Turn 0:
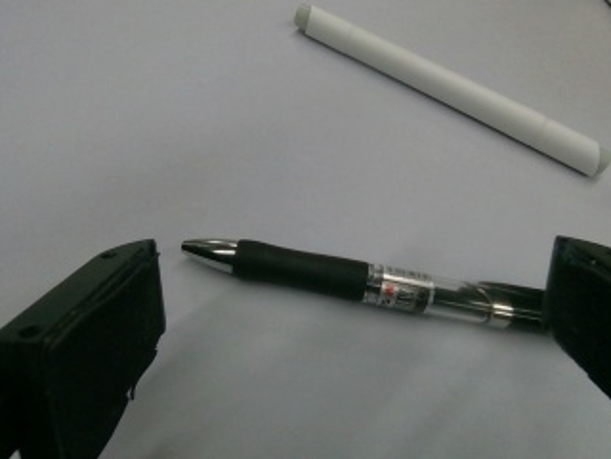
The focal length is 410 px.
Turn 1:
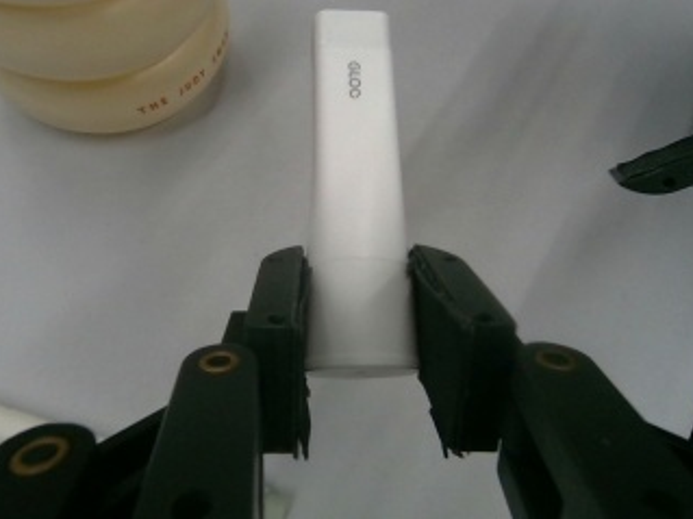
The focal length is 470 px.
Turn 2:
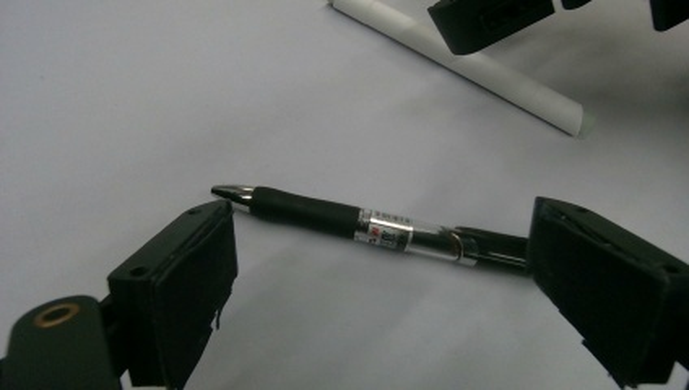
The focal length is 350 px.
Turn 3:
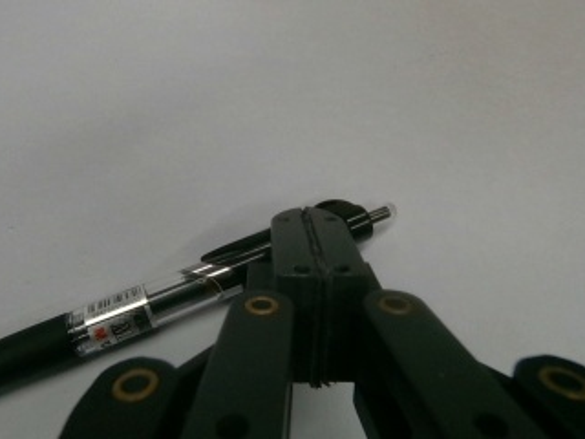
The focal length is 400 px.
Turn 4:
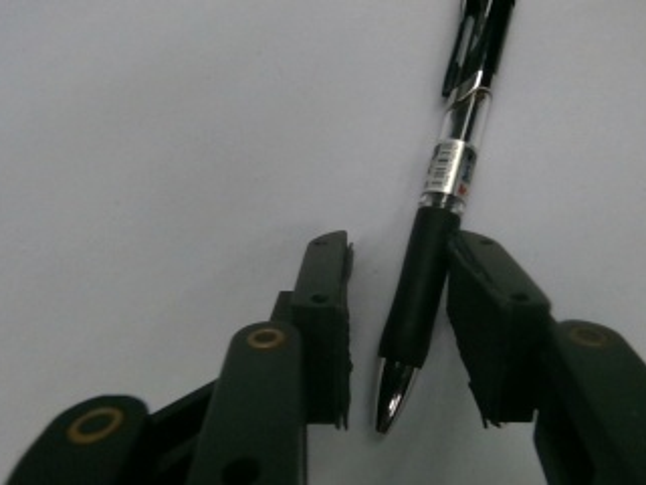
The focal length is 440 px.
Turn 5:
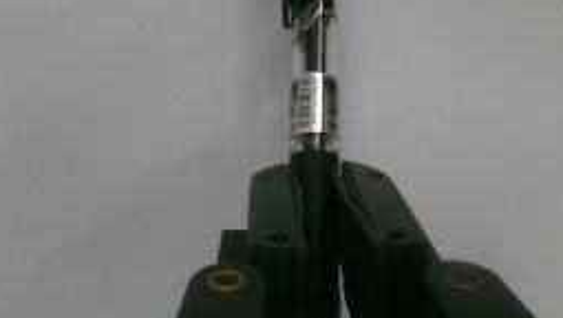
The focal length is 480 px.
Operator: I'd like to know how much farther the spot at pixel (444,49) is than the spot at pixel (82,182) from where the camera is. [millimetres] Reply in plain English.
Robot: In this image, the spot at pixel (444,49) is behind the spot at pixel (82,182) by roughly 31 mm.
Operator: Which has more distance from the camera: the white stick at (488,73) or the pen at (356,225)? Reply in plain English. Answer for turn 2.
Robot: For the pen at (356,225) versus the white stick at (488,73), the deeper object is the white stick.
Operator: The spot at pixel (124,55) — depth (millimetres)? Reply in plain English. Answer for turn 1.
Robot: From where the picture was taken, the spot at pixel (124,55) is about 149 mm away.
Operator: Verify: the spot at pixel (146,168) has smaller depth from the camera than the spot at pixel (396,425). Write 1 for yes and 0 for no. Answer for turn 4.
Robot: 0
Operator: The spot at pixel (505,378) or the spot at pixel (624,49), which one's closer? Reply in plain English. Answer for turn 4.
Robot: Of the spot at pixel (624,49) and the spot at pixel (505,378), the shallower in depth is the spot at pixel (505,378).
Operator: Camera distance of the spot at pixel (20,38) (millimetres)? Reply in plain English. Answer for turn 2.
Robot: The spot at pixel (20,38) sits 163 mm from the camera.
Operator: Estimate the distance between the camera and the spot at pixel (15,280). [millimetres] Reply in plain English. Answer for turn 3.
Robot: The spot at pixel (15,280) sits 100 mm from the camera.
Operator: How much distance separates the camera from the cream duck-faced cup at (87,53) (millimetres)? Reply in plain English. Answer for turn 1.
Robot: From where the picture was taken, the cream duck-faced cup at (87,53) is about 141 mm away.
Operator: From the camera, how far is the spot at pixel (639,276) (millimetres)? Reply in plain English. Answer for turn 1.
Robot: From the look of it, the spot at pixel (639,276) is 214 mm from the camera.
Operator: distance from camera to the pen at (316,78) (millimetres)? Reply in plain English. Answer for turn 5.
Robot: In camera coordinates, the pen at (316,78) has a depth of 102 mm.
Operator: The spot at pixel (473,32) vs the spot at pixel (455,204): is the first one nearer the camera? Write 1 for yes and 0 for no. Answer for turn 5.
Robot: 0
